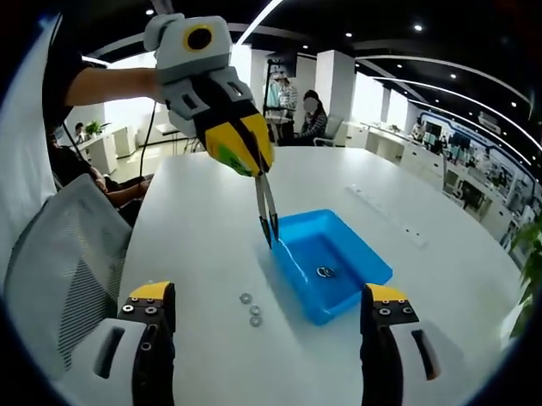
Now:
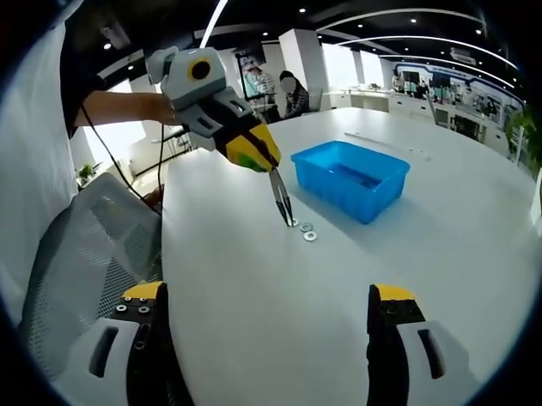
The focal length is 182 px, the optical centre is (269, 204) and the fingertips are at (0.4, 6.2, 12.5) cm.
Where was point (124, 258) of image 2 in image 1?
[90, 271]
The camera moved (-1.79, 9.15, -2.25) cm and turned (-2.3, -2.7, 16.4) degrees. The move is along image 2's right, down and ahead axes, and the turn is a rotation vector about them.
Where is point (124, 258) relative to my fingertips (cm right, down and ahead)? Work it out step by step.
Same point in image 1: (90, 271)
Lens distortion: too large to triangulate
Estimated depth ~ 19.3 cm
Right of the camera ~ -21.1 cm
Down from the camera ~ 7.9 cm
From the fingertips = (right, down, depth) - fingertips = (-21.1, 7.9, 19.3) - (0.4, 6.2, 12.5) = (-21.5, 1.7, 6.8) cm
Would closing now pinch that exact spot? no
